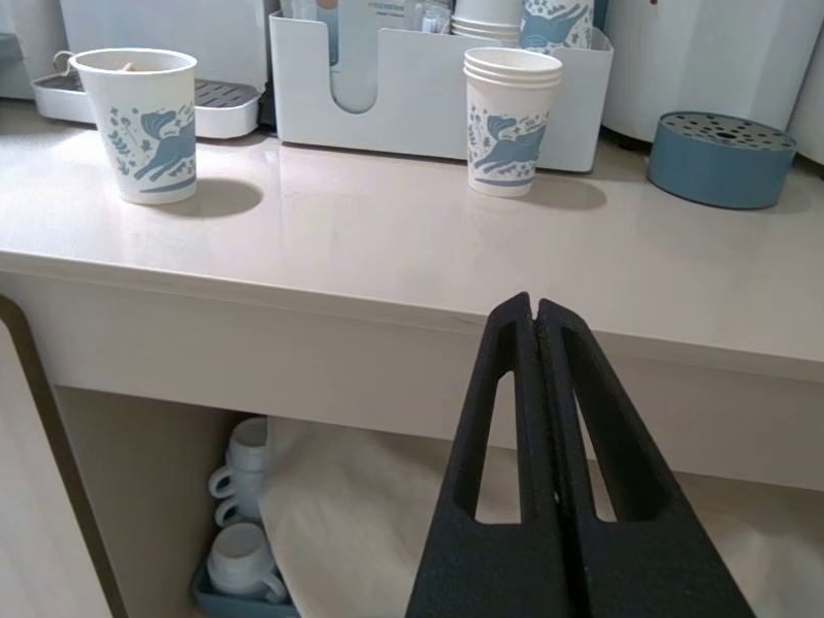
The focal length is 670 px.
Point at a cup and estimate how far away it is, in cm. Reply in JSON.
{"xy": [138, 80], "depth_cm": 41.3}
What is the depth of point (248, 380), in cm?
43.1
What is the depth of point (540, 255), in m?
0.452
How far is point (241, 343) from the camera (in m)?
0.414
